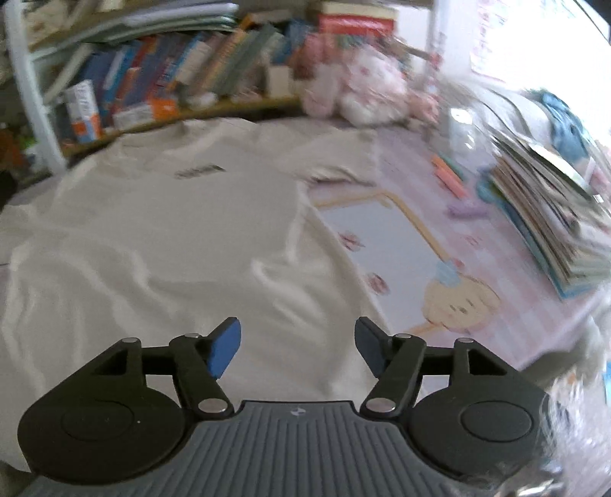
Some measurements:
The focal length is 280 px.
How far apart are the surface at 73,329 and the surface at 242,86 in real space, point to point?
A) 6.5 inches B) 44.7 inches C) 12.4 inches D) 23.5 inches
D)

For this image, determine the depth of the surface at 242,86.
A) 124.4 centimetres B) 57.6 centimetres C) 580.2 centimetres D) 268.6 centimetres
B)

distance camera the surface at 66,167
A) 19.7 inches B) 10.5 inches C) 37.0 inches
A)

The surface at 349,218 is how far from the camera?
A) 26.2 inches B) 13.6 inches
B)

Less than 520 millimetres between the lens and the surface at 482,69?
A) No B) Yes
A)

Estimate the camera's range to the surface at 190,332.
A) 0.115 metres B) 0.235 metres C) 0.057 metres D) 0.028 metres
B)

